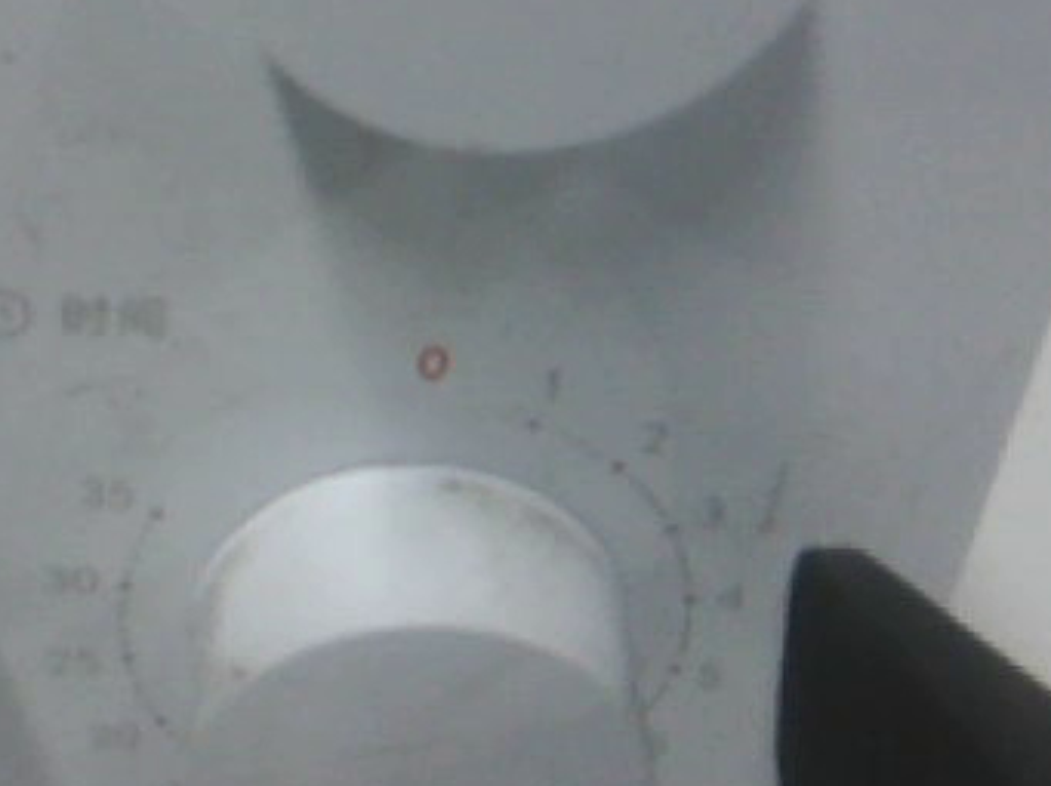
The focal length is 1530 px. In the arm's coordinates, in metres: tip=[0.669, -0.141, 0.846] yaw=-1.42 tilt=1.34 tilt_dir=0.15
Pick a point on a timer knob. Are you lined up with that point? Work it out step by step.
Timer knob: at (420, 651)
Where the gripper would land if it went straight down: (361, 650)
Error right in the image ≈ 0.004 m
Error up in the image ≈ -0.004 m
Image right, in the arm's axes = (cos(yaw), sin(yaw)) = (cos(-1.42), sin(-1.42)) = (0.150, -0.989)
Image up, in the arm's axes = (-sin(yaw), cos(yaw)) = (0.989, 0.150)
Move = error right × image right + error up × image up = 0.004 × (0.150, -0.989) + (-0.004) × (0.989, 0.150) = (-0.003, -0.005) m
Target = tip + move = (0.669, -0.141) + (-0.003, -0.005) = (0.666, -0.146) m
Length of the move = √((-0.003)² + (-0.005)²) = 0.006 m
Lined up (within 0.02 m)? 0.006 < 0.02, so yes
